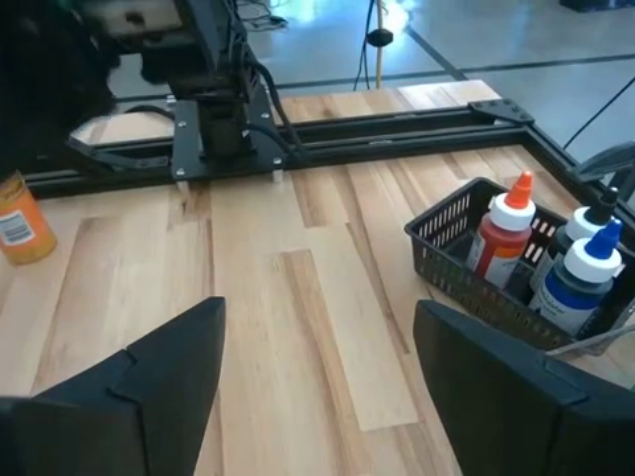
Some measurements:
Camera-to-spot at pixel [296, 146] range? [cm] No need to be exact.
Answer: 50
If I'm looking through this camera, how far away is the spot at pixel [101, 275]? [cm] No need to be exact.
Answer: 38
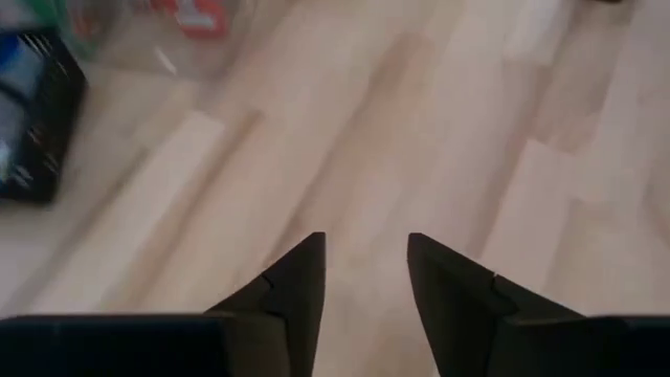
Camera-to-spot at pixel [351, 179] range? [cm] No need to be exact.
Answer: 27
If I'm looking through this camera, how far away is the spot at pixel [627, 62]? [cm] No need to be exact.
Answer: 30
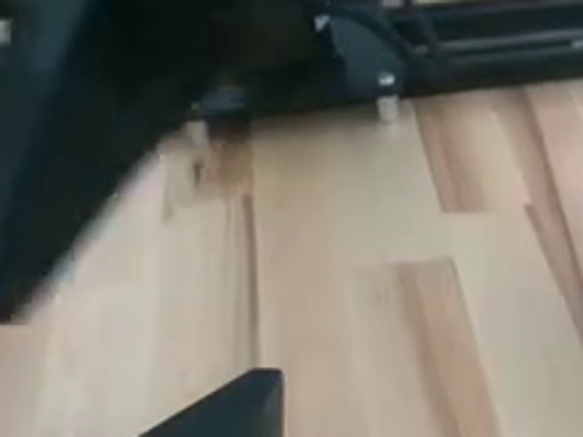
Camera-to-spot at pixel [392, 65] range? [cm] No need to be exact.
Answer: 48
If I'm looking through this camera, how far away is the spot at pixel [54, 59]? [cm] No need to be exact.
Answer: 15
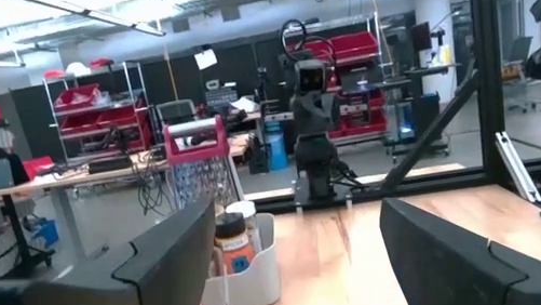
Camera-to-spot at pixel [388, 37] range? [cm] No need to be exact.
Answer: 418
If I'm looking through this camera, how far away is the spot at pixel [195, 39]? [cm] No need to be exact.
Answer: 464
